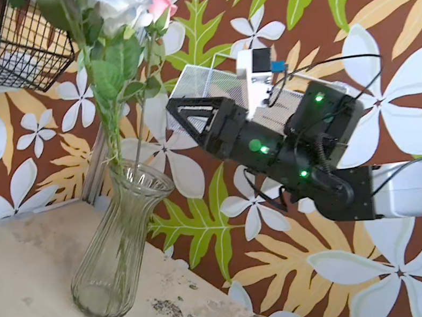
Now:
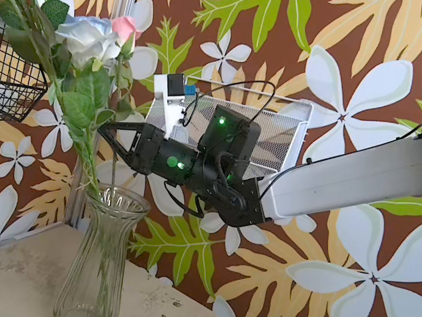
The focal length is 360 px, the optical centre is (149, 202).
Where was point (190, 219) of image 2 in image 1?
[212, 202]
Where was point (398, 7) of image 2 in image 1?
out of view
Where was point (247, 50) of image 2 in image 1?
[280, 28]
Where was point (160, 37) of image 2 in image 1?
[189, 11]
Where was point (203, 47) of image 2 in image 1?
[234, 23]
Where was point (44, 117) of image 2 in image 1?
[66, 90]
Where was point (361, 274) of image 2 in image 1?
[386, 267]
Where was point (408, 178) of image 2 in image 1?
moved
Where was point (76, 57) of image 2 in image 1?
[107, 23]
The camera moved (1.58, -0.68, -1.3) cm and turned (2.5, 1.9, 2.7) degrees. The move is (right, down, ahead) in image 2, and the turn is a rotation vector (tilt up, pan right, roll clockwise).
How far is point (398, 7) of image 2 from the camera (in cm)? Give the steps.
Match in image 1: out of view, so can't triangulate
Depth ≈ 57.6 cm
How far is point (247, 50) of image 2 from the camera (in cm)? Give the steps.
Match in image 1: (280, 28)
Lens distortion: small, but non-square pixels can throw off triangulation
Depth ≈ 69.9 cm
